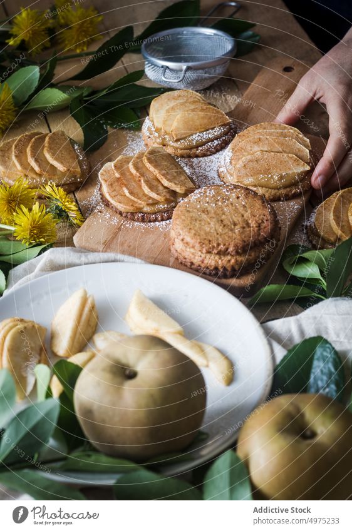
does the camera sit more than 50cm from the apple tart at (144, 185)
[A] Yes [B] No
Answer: [A] Yes
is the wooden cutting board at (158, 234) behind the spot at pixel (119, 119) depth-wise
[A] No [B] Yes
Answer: [A] No
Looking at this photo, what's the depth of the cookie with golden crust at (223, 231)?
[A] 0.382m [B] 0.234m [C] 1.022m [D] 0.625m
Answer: [D] 0.625m
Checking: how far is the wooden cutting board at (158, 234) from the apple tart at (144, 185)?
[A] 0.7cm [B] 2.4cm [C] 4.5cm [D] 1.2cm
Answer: [C] 4.5cm
